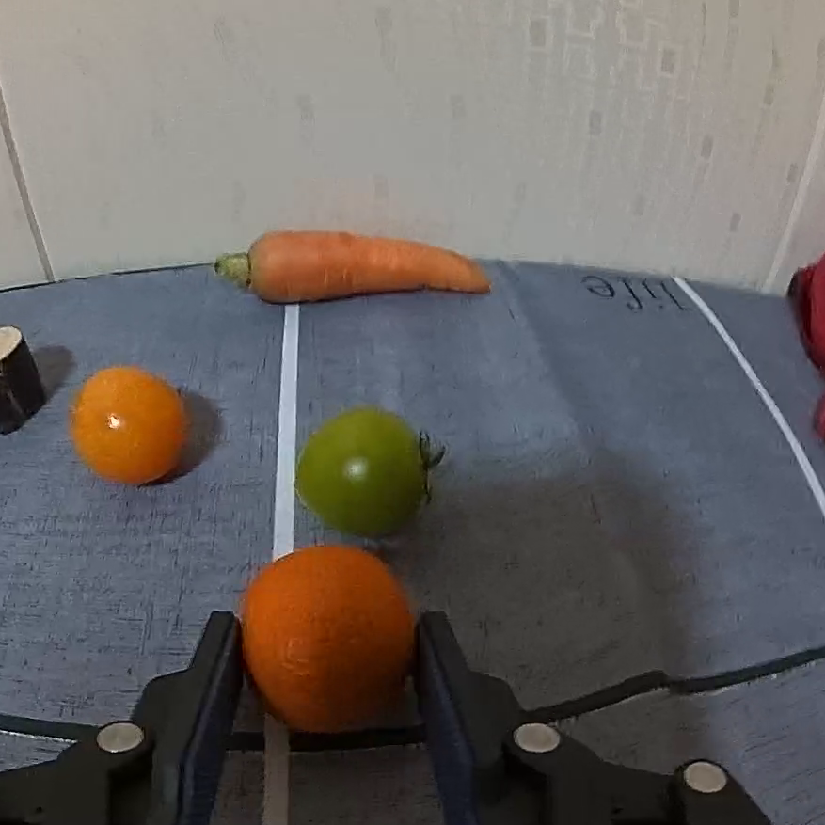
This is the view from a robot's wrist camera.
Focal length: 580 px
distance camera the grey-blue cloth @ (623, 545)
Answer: 14.5 centimetres
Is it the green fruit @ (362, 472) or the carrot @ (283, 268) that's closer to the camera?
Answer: The green fruit
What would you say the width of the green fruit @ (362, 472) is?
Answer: 3.2 centimetres
